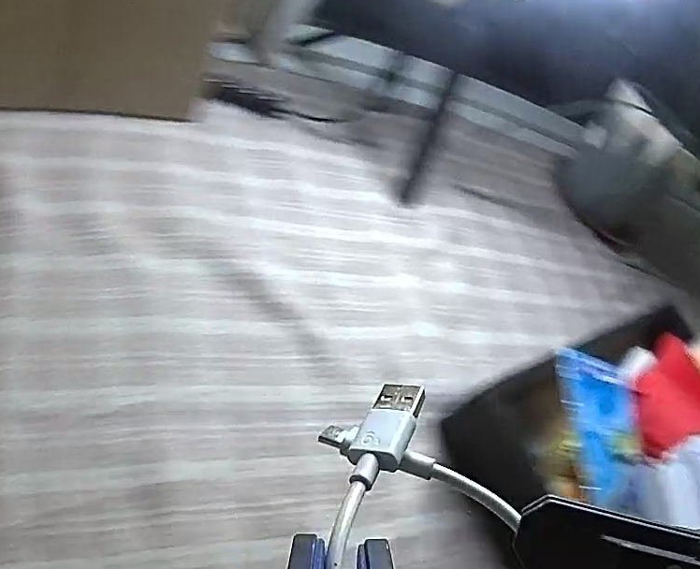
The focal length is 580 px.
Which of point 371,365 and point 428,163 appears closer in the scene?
point 371,365

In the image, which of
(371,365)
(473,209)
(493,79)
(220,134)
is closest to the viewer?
(371,365)

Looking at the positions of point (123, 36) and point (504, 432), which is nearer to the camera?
point (504, 432)

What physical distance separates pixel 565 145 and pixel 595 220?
16.5cm

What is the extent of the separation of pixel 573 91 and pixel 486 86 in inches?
5.23

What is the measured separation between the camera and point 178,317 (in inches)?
12.94

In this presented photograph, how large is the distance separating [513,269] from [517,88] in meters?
0.317

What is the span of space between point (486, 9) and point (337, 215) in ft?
0.727

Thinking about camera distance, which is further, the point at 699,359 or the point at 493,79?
the point at 493,79

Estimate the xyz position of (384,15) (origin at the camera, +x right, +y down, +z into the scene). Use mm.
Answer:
(35, -278, 545)

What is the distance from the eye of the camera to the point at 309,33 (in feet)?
1.801

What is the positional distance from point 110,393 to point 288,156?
25.5 centimetres

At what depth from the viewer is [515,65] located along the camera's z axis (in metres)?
0.669

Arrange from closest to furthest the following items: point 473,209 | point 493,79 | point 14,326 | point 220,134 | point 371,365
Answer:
point 14,326, point 371,365, point 220,134, point 473,209, point 493,79

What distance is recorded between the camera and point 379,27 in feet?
1.828

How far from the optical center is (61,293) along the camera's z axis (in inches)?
11.95

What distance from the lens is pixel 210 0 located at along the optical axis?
14.85 inches

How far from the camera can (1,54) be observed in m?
0.347

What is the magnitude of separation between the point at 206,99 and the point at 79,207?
169 millimetres

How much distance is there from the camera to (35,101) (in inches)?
14.99

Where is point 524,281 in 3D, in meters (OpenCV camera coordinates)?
(0.160, -0.006, 0.516)

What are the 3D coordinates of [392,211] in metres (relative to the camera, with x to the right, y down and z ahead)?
(0.035, -0.062, 0.482)

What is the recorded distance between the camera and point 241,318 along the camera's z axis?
13.69 inches
